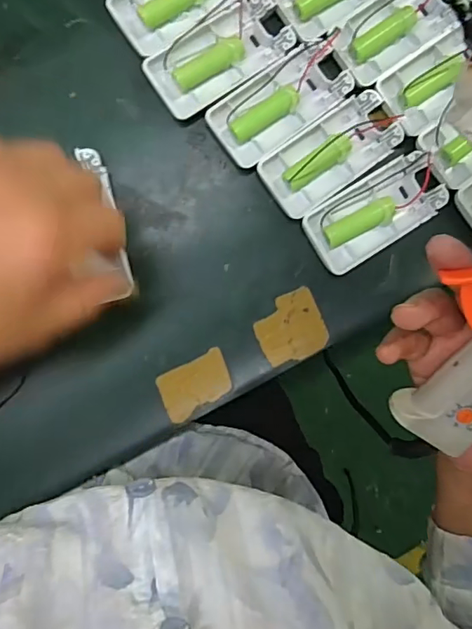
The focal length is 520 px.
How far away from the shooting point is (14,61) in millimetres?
322

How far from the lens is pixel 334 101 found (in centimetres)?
32.4

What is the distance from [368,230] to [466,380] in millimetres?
117

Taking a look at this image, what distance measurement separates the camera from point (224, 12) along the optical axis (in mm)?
317

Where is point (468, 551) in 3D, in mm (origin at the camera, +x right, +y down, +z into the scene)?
(143, 144, 329)

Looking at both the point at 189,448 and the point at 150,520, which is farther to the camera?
the point at 189,448

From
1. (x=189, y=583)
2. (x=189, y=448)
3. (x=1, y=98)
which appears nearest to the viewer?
(x=189, y=583)

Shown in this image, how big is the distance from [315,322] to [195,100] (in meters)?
0.165

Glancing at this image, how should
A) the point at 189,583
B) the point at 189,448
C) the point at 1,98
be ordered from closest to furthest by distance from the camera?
the point at 189,583 → the point at 1,98 → the point at 189,448

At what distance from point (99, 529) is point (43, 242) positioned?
0.480ft

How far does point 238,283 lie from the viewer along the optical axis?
0.341 m

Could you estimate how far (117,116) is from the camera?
32.7cm

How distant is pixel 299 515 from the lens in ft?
0.903

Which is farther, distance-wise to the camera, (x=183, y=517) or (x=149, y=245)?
(x=149, y=245)

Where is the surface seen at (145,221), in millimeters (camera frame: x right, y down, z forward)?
(-58, -61, 333)

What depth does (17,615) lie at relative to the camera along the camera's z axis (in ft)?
0.727

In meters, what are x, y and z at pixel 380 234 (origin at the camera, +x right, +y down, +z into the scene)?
(0.095, -0.053, 0.334)

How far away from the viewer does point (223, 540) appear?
0.851ft

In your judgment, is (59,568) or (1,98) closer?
(59,568)

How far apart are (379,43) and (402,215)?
11.4 centimetres

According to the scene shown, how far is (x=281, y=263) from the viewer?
0.341m

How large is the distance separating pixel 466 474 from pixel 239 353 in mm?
154

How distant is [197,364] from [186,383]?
0.014 meters
